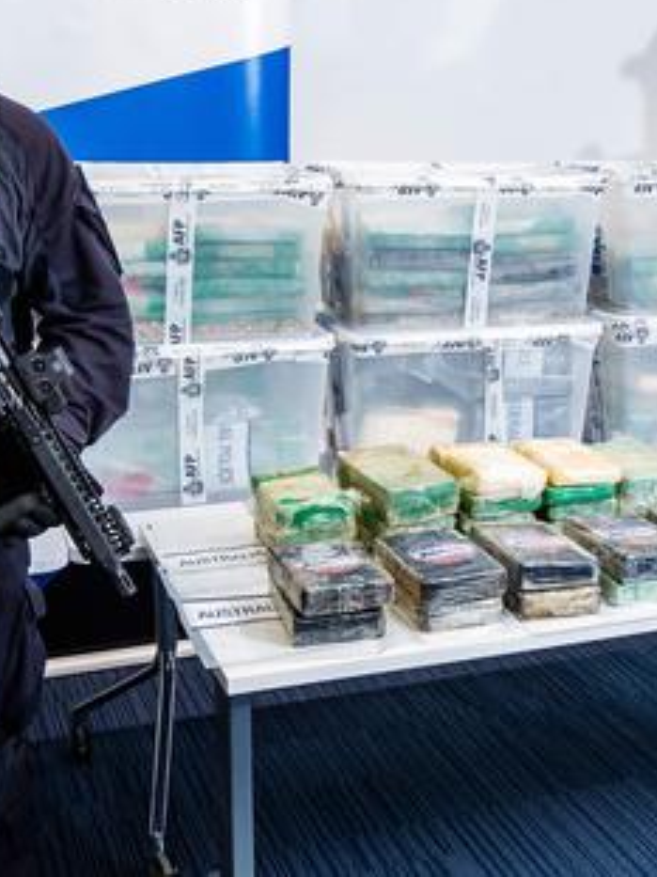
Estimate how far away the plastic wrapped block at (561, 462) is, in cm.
248.4
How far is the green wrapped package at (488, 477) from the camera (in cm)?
236.7
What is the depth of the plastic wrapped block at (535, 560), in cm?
211.3
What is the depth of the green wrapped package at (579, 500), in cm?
241.8
